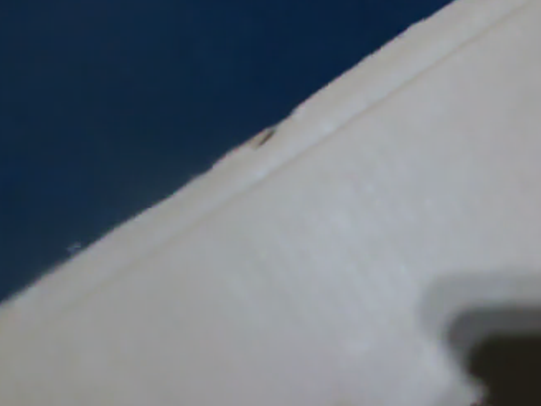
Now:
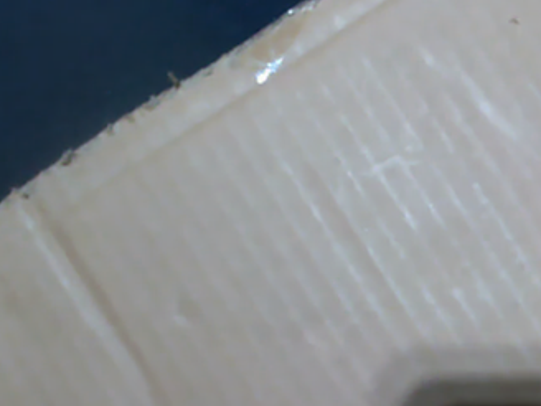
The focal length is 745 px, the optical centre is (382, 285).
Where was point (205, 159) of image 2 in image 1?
out of view
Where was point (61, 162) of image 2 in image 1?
out of view
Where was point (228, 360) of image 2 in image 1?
out of view
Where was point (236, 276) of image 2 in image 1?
out of view
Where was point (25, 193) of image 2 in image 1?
out of view
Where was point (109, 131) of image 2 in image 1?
out of view
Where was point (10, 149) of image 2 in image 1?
out of view
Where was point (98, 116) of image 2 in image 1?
out of view
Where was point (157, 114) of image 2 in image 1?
out of view
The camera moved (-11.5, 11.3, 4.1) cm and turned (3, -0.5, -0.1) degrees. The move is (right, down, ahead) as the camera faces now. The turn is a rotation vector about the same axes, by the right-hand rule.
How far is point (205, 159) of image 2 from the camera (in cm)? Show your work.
Match in image 1: out of view, so can't triangulate
Depth ≈ 23.9 cm
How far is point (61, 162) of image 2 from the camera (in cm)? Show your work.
Match in image 1: out of view, so can't triangulate
Depth ≈ 24.1 cm
